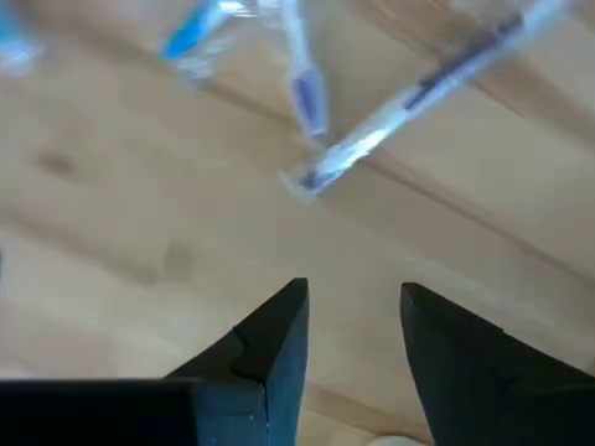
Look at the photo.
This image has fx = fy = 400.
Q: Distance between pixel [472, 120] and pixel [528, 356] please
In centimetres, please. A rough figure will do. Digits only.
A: 15
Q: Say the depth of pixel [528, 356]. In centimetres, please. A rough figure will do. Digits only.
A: 6
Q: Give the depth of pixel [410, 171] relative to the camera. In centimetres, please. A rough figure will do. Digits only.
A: 20
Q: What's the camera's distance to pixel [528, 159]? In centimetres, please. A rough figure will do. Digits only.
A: 19
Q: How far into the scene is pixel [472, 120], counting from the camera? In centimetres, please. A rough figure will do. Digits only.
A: 19
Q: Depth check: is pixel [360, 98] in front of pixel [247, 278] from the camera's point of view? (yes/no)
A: yes
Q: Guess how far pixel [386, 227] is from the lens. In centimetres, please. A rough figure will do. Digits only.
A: 21
